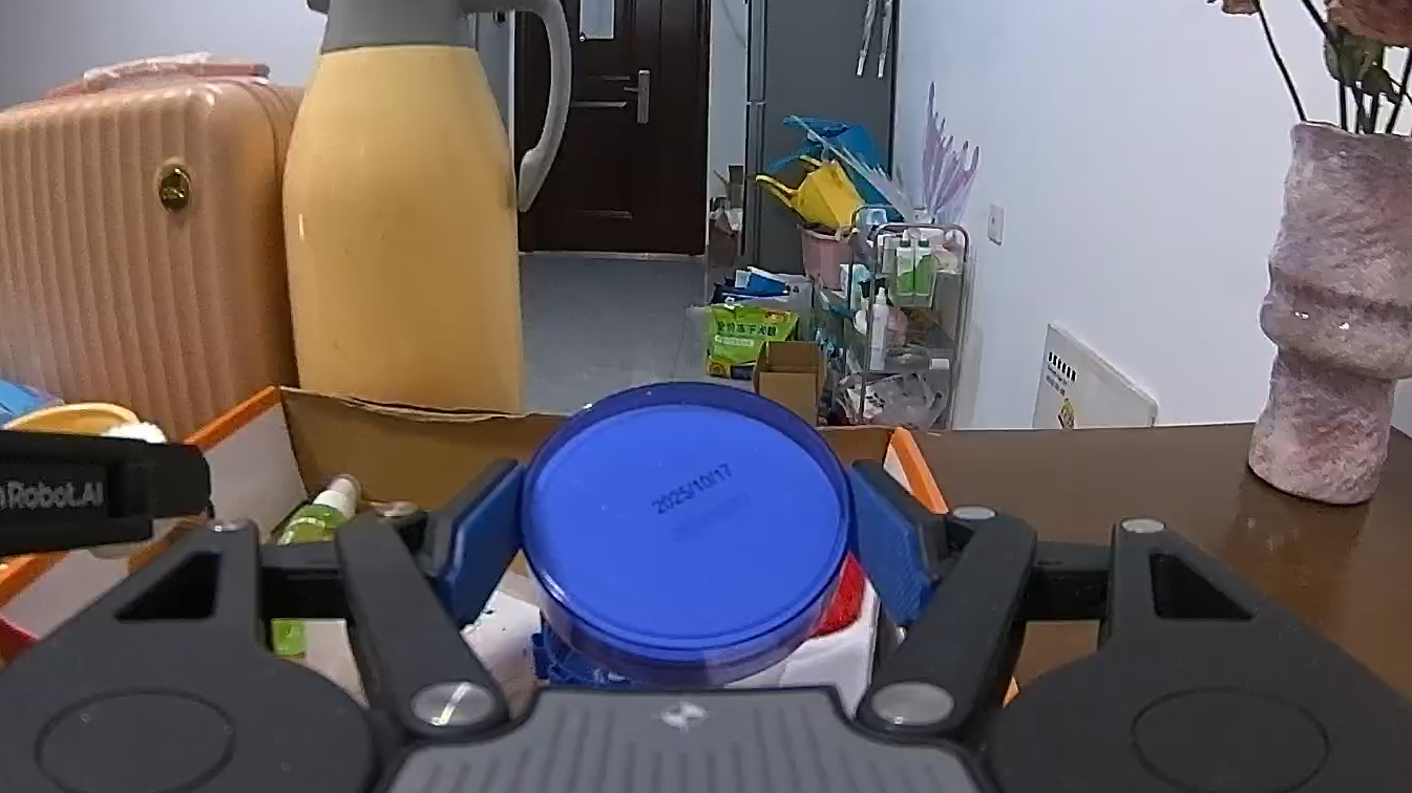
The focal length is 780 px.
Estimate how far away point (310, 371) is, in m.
0.404
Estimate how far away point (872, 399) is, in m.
2.033
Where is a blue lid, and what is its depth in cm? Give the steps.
Location: (681, 512)
Endpoints: (522, 534), (847, 534)
Span in the image = 847 - 522 = 325 px
Actual span ≈ 5.6 cm
Distance from the camera = focal length × actual span / span in the image = 780 × 5.6 / 325 = 13.4 cm
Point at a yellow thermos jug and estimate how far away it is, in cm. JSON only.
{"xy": [401, 194], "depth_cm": 38.2}
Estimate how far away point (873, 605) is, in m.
0.240
